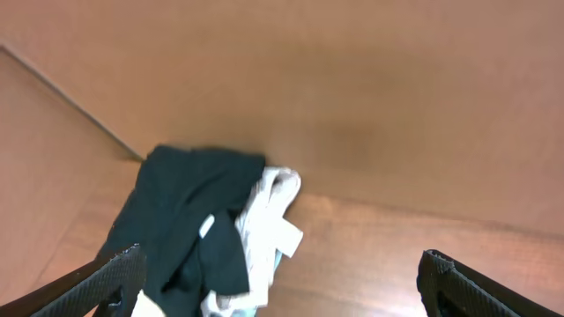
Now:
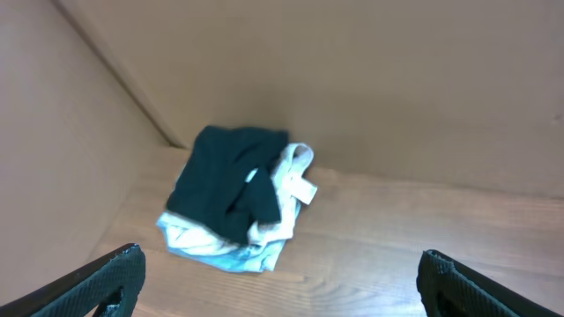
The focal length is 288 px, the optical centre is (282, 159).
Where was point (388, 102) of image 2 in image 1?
[406, 128]
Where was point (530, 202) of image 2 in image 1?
out of view
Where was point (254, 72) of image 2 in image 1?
[204, 80]
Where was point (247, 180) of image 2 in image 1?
[200, 233]
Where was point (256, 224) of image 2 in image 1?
[213, 294]
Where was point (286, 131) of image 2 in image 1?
[263, 155]
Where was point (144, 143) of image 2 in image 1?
[94, 159]
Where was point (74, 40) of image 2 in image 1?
out of view
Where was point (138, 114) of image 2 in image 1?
[82, 123]
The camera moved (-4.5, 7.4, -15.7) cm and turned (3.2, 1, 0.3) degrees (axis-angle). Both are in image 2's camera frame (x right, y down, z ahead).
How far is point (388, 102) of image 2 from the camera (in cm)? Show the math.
Same point in image 1: (406, 128)
Lens distortion: small
Corrected for the turn = (406, 128) rotated by (-3.2, -1, -0.3) degrees = (399, 144)
Parallax in y = 144 - 102 = 42 px
Pixels from centre = 144 - 159 = -15 px
Depth = (focal length × move down - pixels from centre × move ahead) / parallax = (288 × 7.4 - (-15) × (-15.7)) / 42 = (2131.2 - 235.5) / 42 = 1895.7 / 42 = 45.1 cm
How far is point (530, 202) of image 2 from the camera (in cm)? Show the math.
Same point in image 1: out of view, so can't triangulate
Depth by eye ≈ 57.0 cm
